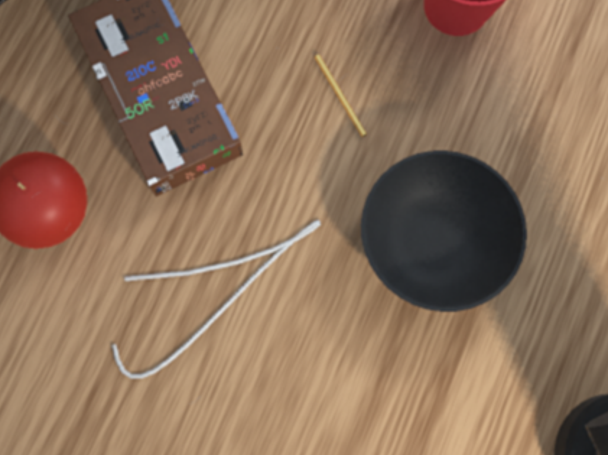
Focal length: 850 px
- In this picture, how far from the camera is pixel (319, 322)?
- ~69.4 centimeters
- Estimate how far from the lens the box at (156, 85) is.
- ~69.8 centimeters
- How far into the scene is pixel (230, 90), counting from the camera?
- ~73.8 centimeters
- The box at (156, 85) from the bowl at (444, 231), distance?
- ~26.7 centimeters
